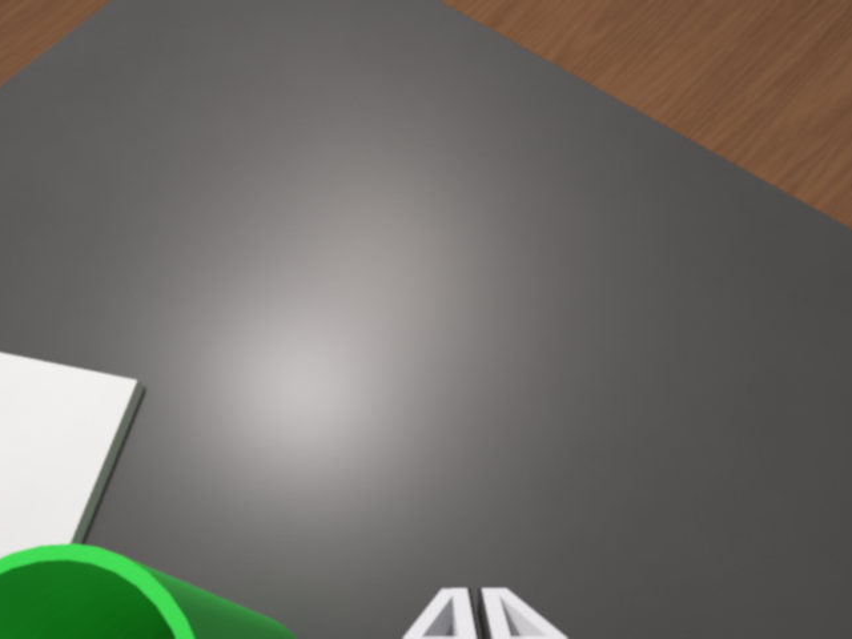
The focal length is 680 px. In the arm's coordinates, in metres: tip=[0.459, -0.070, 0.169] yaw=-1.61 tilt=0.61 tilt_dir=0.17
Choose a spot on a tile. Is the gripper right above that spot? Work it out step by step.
Tile: pixel (11, 459)
Where the gripper would land if lowered vertically: (494, 617)
Error right in the picture ~ -0.177 m
Error up in the picture ~ 0.055 m
Picture right, in the arm's axes = (cos(yaw), sin(yaw)) = (cos(-1.61), sin(-1.61)) = (-0.039, -0.999)
Picture up, in the arm's axes = (-sin(yaw), cos(yaw)) = (0.999, -0.039)
Move = error right * picture right + error up * picture up = -0.177 * (-0.039, -0.999) + 0.055 * (0.999, -0.039) = (0.062, 0.175) m
Goal = tip + move = (0.459, -0.070) + (0.062, 0.175) = (0.521, 0.105) m
Length of the move = sqrt(0.062**2 + 0.175**2) = 0.186 m
Lined up (within 0.02 m)? 0.186 >= 0.02, so no
